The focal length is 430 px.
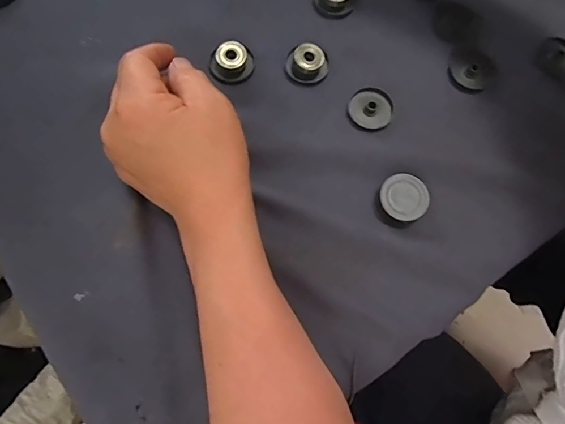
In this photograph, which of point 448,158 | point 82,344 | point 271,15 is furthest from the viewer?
point 271,15

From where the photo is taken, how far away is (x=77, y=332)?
0.265 m

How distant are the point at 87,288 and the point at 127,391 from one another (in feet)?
0.220

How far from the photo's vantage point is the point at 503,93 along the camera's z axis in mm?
311

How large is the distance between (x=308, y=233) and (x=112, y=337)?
0.446 ft

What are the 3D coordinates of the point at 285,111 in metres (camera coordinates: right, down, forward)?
(0.002, -0.072, 0.303)

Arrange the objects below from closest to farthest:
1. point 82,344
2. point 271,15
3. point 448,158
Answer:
point 82,344 < point 448,158 < point 271,15

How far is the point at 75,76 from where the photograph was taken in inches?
12.19

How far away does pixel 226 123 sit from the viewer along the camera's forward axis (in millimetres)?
241

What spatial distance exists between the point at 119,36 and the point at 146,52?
0.278 feet

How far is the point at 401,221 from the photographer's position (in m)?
0.276

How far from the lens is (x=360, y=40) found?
0.322 m

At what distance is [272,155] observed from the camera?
0.942 ft

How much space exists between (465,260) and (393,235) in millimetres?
48

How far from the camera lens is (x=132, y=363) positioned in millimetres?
261

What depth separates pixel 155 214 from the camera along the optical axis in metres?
0.281

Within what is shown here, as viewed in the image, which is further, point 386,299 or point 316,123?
point 316,123

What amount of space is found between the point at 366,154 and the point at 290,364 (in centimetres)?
14.5

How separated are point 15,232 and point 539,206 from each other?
0.346 metres

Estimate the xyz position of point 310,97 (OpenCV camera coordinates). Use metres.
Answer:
(0.021, -0.083, 0.308)

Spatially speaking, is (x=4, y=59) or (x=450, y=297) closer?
(x=450, y=297)

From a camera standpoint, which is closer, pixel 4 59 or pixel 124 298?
pixel 124 298

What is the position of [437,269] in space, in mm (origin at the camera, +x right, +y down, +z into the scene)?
(99, 37, 271)
